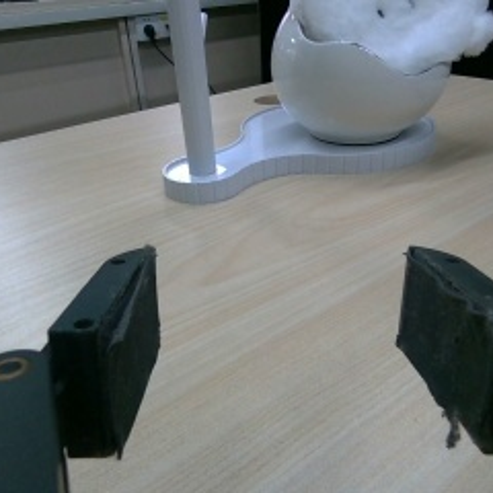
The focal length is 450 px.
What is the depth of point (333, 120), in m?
0.322
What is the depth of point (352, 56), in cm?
28.8
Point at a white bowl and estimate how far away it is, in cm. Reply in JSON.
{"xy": [354, 99], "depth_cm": 30.2}
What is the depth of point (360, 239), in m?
0.252
